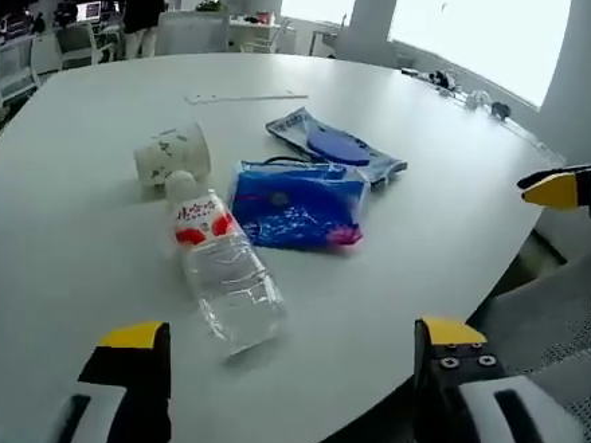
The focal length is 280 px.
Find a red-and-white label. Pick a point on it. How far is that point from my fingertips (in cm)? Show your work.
Where the fingertips would meet: pixel (286, 308), depth ≈ 12.4 cm
Red-and-white label: pixel (204, 219), depth ≈ 20.4 cm
Ahead = object depth - fingertip depth = 20.4 - 12.4 = 8.0 cm
Right of the fingertips ≈ -6.2 cm
Down from the fingertips ≈ -3.6 cm
Straight-line distance = √(ahead² + right² + down²) = √(8.0² + (-6.2)² + (-3.6)²) = 10.7 cm
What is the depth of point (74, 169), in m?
0.308
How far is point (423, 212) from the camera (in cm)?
35.8
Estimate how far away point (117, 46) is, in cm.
223.1
